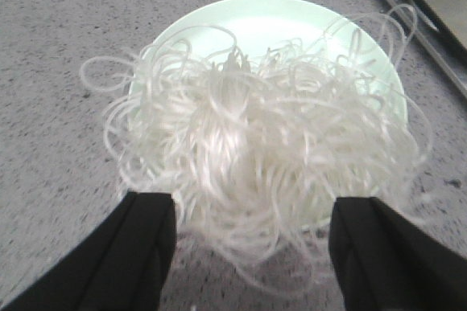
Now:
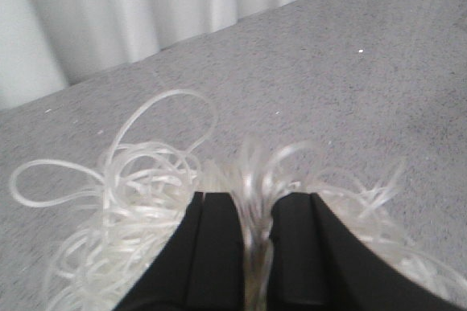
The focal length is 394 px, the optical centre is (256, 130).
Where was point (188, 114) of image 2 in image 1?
out of view
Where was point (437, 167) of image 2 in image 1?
out of view
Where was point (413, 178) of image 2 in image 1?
out of view
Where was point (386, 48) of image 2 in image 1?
out of view
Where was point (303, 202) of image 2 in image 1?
on the gripper
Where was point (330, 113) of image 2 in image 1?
out of view
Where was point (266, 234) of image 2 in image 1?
moved
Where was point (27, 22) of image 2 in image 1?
out of view
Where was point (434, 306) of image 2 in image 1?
on the gripper
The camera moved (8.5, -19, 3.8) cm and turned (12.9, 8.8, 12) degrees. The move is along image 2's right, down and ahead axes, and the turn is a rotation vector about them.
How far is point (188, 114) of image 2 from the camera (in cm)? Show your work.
Match in image 1: out of view, so can't triangulate
Depth by eye ≈ 48.5 cm
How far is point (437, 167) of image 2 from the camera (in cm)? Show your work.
Match in image 1: out of view, so can't triangulate
Depth by eye ≈ 43.8 cm
